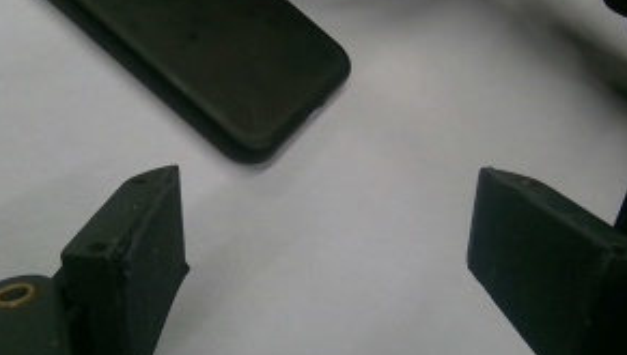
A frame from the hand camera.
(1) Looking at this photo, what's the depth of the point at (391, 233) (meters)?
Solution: 0.179 meters.
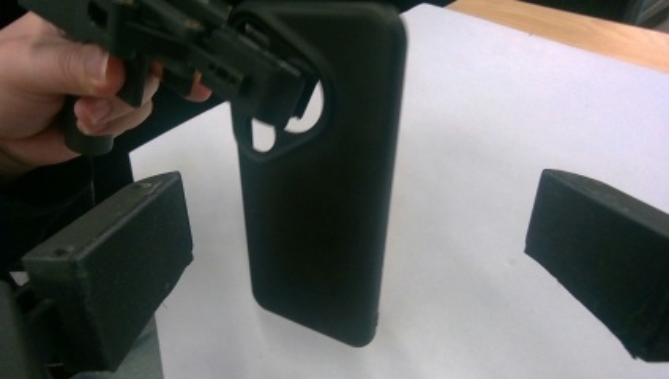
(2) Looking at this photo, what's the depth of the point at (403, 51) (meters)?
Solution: 0.126 meters.
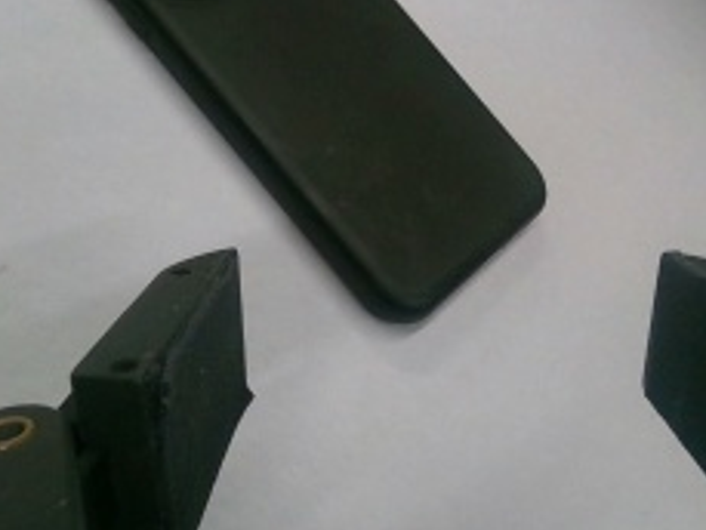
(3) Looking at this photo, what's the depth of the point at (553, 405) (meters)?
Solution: 0.184 meters.
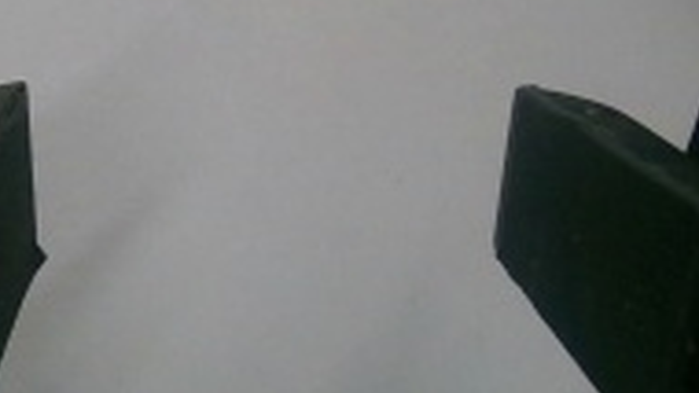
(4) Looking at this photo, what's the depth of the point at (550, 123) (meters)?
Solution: 0.104 meters.
